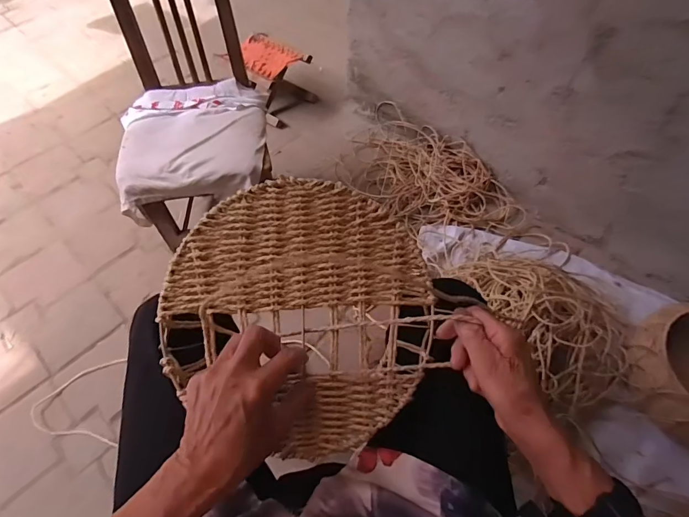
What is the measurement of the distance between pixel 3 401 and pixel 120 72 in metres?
1.364

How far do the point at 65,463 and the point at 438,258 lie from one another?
3.329ft

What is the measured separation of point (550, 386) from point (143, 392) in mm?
791

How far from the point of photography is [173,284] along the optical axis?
1.332ft

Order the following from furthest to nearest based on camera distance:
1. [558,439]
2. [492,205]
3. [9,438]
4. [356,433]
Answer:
[492,205]
[9,438]
[356,433]
[558,439]

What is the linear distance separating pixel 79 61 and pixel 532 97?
192.0 centimetres

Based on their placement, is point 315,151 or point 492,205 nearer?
point 492,205

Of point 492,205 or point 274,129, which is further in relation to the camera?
point 274,129

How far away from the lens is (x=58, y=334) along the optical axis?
3.430 ft

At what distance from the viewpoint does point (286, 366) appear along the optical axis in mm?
343

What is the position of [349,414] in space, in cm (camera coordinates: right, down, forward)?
(0.5, 15.7, 39.8)

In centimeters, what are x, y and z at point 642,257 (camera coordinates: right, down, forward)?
(87.5, -0.2, 116.2)

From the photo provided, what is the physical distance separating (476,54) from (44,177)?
146.9 centimetres

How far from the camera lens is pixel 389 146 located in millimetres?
1408

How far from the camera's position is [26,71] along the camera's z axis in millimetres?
1765

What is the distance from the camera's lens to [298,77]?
5.619 ft

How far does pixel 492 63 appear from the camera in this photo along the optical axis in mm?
1031

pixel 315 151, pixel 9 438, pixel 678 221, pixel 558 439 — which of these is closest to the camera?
pixel 558 439

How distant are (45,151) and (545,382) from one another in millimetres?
1812

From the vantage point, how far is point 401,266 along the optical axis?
434 millimetres

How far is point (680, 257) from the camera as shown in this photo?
1.081 meters

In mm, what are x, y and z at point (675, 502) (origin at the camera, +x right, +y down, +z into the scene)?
(650, 479, 777)

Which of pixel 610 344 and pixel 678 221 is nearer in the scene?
pixel 610 344
